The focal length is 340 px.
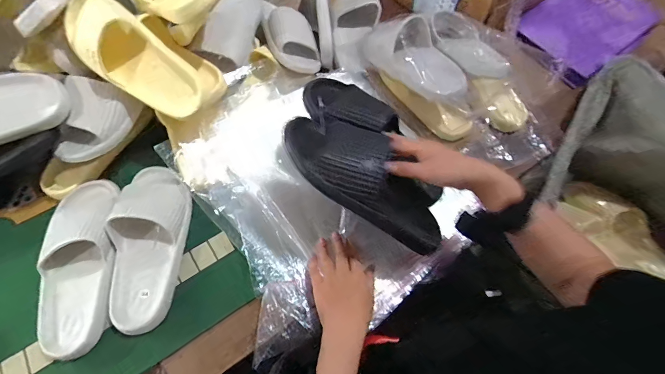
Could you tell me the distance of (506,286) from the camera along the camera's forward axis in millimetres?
579

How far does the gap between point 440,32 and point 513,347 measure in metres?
0.58

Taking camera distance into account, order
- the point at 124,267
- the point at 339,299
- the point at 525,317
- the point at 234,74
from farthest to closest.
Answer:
1. the point at 234,74
2. the point at 525,317
3. the point at 124,267
4. the point at 339,299

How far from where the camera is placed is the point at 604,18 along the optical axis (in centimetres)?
71.0

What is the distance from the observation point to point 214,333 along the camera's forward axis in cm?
49.3

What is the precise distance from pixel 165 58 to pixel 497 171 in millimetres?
492

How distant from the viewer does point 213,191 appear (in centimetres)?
54.9

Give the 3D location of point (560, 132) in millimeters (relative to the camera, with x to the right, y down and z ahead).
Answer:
(419, -99, 618)

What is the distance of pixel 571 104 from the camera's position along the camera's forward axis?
611mm

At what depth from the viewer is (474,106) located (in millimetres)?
644

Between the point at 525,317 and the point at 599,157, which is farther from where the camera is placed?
the point at 599,157

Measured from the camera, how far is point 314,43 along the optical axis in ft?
2.21

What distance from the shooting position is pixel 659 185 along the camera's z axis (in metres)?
0.67

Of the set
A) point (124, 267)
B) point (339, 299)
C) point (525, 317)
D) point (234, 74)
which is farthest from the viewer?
point (234, 74)

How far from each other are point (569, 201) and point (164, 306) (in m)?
0.76

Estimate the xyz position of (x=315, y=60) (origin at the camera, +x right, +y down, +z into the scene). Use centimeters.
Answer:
(-3.5, -25.4, 67.7)

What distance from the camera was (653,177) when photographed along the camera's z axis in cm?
66.2

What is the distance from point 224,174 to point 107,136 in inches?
7.23

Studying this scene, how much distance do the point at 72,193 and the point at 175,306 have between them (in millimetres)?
247

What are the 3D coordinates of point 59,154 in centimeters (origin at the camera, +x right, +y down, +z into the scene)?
(-42.2, -5.0, 51.9)

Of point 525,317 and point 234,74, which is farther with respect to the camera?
point 234,74

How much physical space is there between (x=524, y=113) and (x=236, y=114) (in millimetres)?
525

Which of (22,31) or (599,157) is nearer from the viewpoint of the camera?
(22,31)
